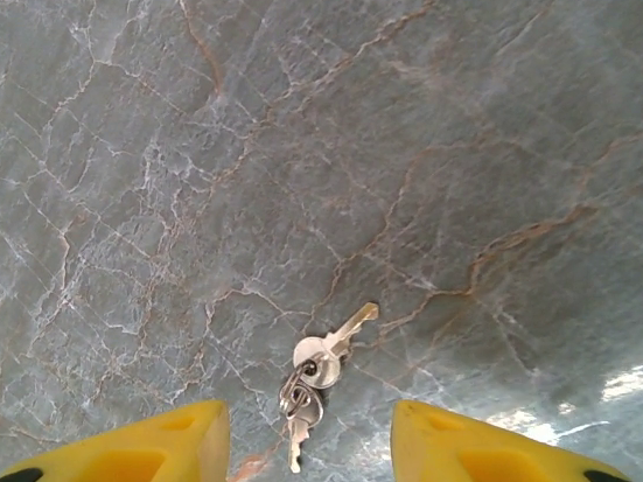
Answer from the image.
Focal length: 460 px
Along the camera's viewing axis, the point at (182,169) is 5.0 in out.
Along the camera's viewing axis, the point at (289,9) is 4.3 in out.
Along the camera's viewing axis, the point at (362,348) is 4.6 in out.
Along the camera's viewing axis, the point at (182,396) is 5.6 in out.
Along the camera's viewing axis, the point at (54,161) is 5.7 in out.
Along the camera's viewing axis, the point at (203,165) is 4.9 in out.
